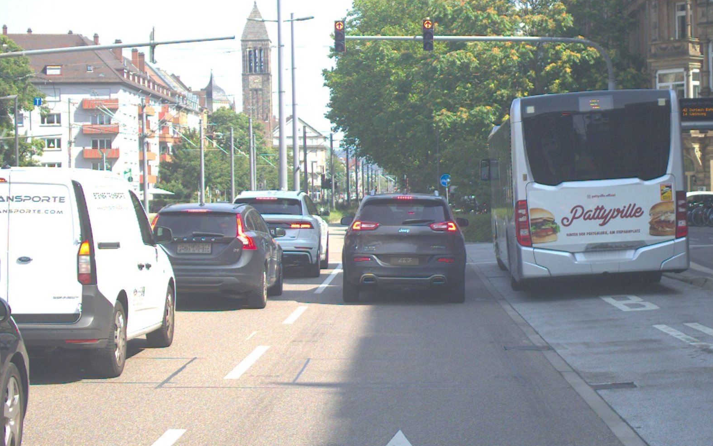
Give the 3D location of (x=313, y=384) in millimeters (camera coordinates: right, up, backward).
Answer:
(-362, -1339, -12923)

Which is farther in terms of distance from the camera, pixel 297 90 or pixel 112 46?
pixel 297 90

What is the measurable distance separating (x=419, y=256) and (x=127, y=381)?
981 cm

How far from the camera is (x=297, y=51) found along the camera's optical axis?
201 feet

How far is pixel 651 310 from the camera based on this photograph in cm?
2017

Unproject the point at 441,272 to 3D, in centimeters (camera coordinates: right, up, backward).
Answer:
(122, -71, -2222)

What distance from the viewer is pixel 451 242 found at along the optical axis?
22.5 meters

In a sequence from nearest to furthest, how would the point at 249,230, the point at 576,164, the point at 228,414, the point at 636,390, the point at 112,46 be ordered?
the point at 228,414
the point at 636,390
the point at 249,230
the point at 576,164
the point at 112,46

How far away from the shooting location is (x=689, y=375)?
13.1 m

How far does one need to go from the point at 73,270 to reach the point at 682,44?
67.0m

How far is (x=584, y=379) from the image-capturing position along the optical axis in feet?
44.0

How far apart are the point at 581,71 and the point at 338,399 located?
66622mm

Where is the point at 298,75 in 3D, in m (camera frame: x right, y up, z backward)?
(-2.31, 5.78, -61.24)

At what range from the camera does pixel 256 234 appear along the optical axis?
21.2 metres

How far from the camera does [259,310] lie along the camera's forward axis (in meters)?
21.3

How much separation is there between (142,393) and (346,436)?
277 cm

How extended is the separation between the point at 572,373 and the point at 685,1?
6661 centimetres

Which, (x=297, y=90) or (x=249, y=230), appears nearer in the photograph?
(x=249, y=230)

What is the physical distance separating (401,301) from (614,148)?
12.6ft

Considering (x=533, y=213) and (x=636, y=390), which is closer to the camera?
(x=636, y=390)

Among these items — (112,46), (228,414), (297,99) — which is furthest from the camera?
(297,99)

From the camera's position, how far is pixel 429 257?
22.3 m

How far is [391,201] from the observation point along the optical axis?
22556 millimetres
